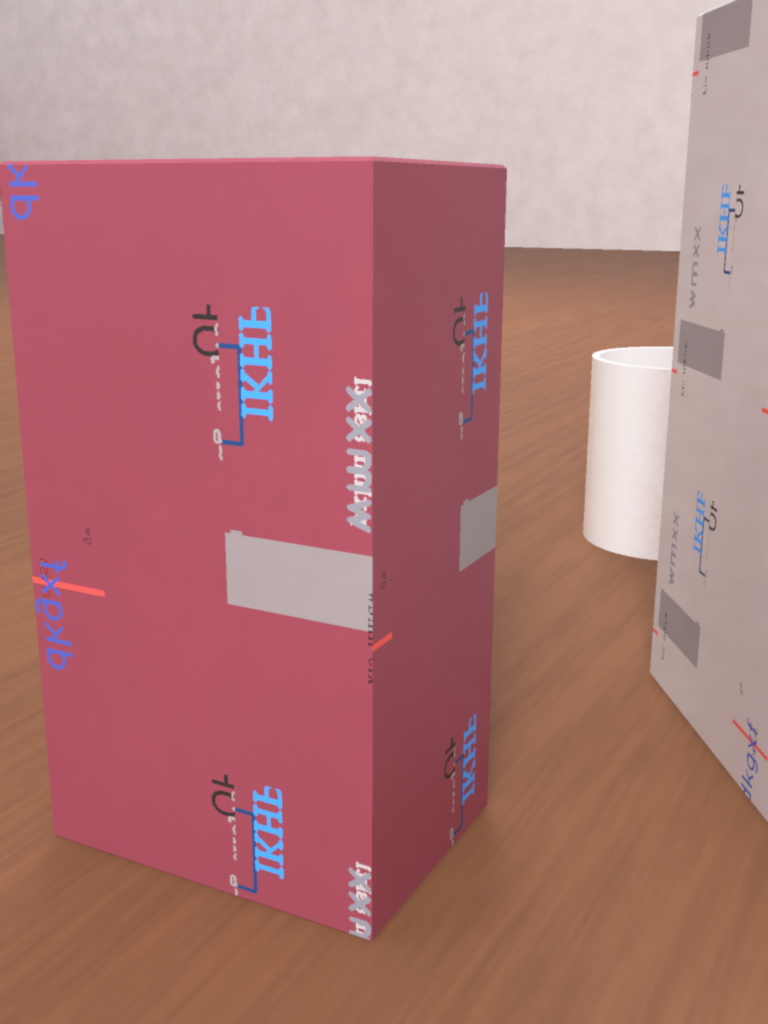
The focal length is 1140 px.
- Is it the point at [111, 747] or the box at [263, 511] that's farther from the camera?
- Measured from the camera, the farther of the point at [111, 747] and the box at [263, 511] is the point at [111, 747].
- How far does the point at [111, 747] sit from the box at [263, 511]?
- The box at [263, 511] and the point at [111, 747] sit about 7.9 cm from each other.
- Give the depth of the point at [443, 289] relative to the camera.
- The distance between the lens and the point at [443, 289] is 23.9 cm.
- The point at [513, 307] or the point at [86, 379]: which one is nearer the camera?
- Out of the point at [513, 307] and the point at [86, 379], closest to the camera is the point at [86, 379].
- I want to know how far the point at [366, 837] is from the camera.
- The point at [366, 837] sits 24.3 cm from the camera.
